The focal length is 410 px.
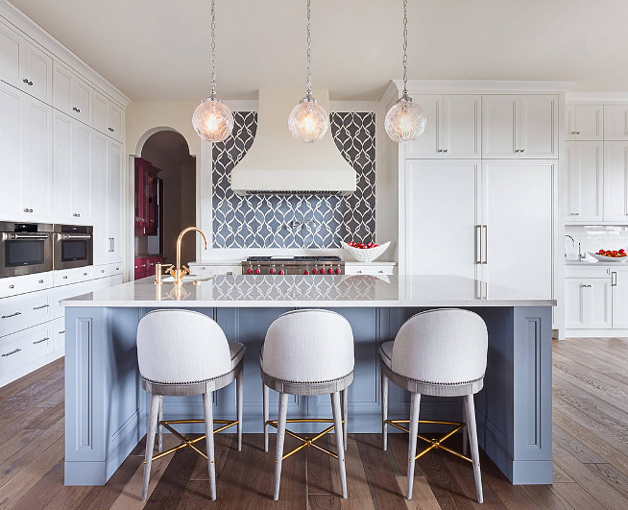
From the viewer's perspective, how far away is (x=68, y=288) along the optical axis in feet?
12.5

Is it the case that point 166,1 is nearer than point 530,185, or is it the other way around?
point 166,1

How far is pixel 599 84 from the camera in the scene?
4478 millimetres

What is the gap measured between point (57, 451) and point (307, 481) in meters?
1.32

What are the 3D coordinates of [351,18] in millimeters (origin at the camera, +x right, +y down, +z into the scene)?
(288, -1791, 3147)

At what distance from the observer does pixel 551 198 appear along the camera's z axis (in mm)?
4440

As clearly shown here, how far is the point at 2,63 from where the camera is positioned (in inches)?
117

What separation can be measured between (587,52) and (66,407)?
4.77m

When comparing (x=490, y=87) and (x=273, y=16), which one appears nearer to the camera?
(x=273, y=16)

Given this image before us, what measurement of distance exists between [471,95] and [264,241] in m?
2.83

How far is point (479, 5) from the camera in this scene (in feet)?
9.87

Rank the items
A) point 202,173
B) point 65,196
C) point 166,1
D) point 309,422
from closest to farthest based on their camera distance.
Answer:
1. point 309,422
2. point 166,1
3. point 65,196
4. point 202,173

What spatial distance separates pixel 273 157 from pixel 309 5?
169 cm

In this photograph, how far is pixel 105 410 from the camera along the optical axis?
6.13 ft

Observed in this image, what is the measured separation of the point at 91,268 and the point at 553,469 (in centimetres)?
420

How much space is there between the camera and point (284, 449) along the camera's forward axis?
217 cm

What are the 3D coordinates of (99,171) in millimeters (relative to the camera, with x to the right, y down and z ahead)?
(-2273, -884, 4386)

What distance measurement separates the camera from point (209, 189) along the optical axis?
5.04 metres

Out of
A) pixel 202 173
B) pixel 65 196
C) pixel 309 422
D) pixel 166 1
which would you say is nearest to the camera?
pixel 309 422

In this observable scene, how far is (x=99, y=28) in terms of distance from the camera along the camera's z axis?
328 centimetres

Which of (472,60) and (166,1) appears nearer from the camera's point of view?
(166,1)

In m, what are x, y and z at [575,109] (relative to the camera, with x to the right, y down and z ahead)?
(3.01, -1.67, 4.78)

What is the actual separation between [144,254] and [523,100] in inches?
194
